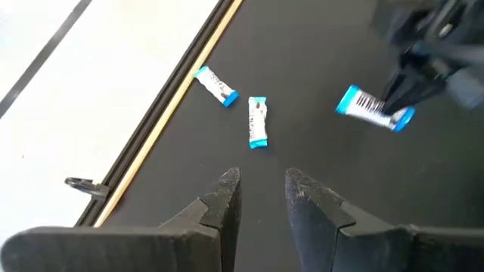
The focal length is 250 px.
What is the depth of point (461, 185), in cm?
39.3
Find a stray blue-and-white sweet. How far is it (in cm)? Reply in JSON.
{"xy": [225, 94], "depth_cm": 43.9}
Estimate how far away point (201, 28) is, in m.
0.48
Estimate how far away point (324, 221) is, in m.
0.07
